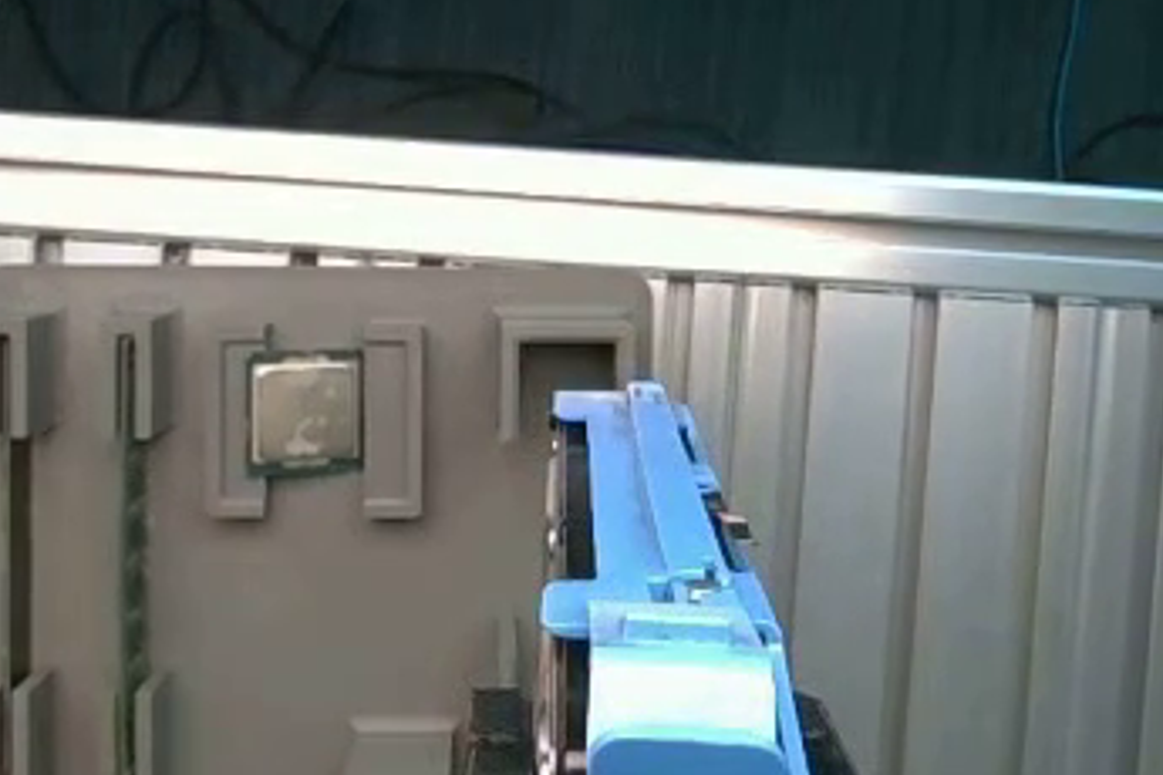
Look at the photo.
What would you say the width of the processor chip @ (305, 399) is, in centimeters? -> approximately 3 centimeters
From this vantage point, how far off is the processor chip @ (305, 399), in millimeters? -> approximately 401 millimeters
